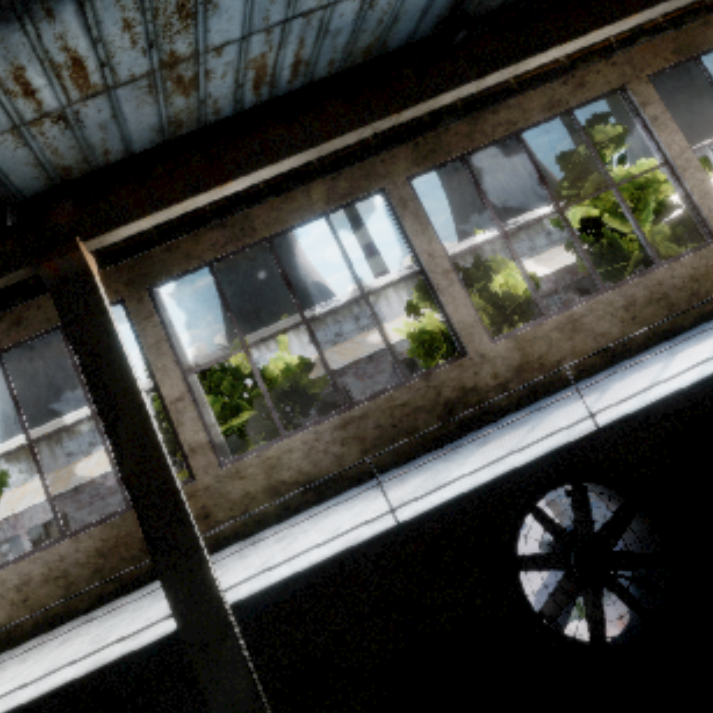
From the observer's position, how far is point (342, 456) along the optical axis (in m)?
10.5

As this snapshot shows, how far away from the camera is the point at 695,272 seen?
38.4ft

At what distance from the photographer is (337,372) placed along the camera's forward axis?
32.4 meters

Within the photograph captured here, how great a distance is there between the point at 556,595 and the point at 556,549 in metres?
0.66

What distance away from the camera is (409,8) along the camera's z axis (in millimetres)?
9708

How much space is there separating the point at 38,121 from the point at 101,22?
1893mm

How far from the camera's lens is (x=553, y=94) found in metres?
11.4

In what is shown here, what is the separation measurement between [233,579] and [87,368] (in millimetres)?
2927

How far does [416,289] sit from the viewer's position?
92.3ft

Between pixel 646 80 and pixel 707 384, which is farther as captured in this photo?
pixel 646 80

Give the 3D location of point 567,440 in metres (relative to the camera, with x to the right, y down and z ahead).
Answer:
(2.07, 0.76, 8.58)

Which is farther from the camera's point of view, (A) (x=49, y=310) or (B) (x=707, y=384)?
(A) (x=49, y=310)

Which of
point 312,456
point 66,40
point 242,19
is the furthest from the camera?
point 312,456

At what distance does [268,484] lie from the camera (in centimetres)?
1032

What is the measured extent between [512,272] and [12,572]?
21535mm

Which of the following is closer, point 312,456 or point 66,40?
point 66,40

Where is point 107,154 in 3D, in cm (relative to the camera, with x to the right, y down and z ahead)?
(-345, -278, 965)

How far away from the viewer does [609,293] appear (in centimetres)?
1143

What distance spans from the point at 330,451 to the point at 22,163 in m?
5.57

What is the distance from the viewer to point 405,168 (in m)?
10.9

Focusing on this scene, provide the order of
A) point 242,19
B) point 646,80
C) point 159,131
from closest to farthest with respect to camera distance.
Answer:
point 242,19 → point 159,131 → point 646,80

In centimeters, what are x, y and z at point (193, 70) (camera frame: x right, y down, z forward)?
(-194, -344, 839)

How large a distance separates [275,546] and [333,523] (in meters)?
0.73
